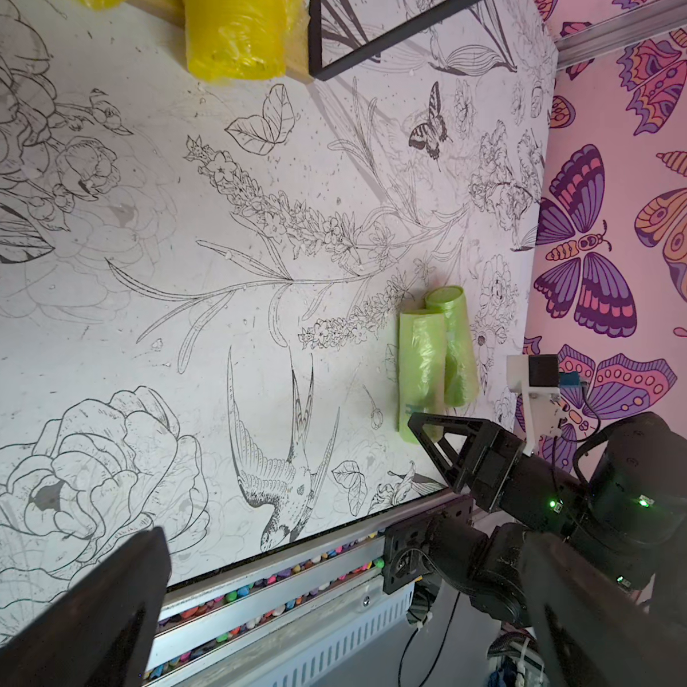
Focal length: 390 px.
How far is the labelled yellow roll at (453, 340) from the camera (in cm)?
45.2
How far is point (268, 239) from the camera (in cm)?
29.9
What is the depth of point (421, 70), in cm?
41.9
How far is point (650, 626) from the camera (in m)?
0.068
